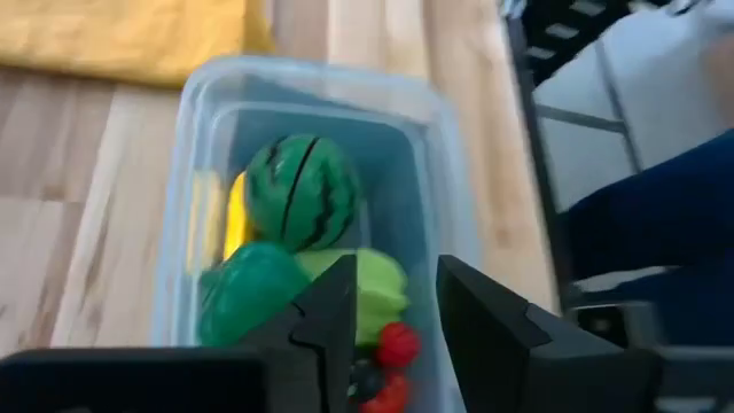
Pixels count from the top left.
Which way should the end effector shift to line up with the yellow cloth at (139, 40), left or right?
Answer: I'm going with left.
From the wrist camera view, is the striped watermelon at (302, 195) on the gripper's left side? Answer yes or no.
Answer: yes
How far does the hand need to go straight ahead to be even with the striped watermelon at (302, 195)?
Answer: Looks like 6.9 centimeters.
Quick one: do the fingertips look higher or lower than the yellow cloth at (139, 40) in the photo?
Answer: In the photo, the fingertips appear lower than the yellow cloth at (139, 40).
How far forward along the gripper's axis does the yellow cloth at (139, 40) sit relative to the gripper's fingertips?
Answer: Something like 15.6 centimeters.
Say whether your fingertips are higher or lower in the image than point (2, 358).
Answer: In the image, the fingertips appear higher than point (2, 358).
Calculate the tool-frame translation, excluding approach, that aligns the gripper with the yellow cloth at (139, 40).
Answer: It's 15.5 centimeters left and 7.6 centimeters up.
